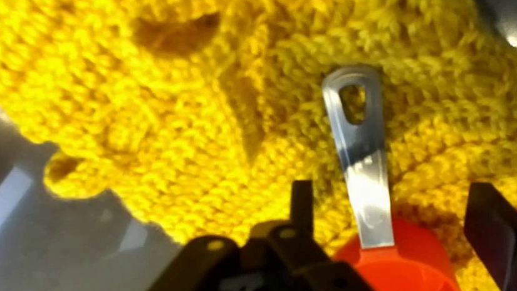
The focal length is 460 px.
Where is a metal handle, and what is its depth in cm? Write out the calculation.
Location: (358, 138)
Edge pixels: (339, 159), (386, 154)
Size in pixels = √((386 − 339)² + (159 − 154)²) = 47 px
Actual size ≈ 1.7 cm
Depth = focal length × actual size ÷ size in pixels = 460 × 1.7 ÷ 47 = 16.6 cm
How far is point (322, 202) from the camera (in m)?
0.177
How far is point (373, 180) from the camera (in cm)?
16.9
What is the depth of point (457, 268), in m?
0.225
